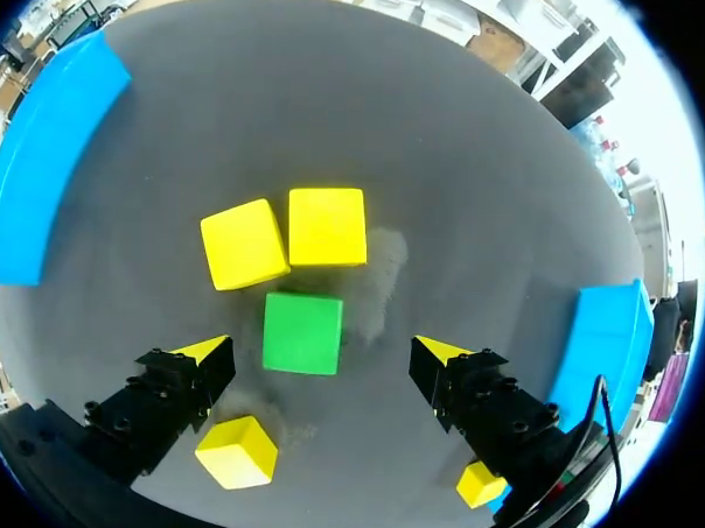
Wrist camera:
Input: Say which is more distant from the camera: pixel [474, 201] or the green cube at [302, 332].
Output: pixel [474, 201]
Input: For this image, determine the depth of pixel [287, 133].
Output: around 117 millimeters
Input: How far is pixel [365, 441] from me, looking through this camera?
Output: around 111 millimeters
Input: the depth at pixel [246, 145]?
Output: around 114 millimeters
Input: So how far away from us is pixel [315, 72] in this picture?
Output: around 122 millimeters
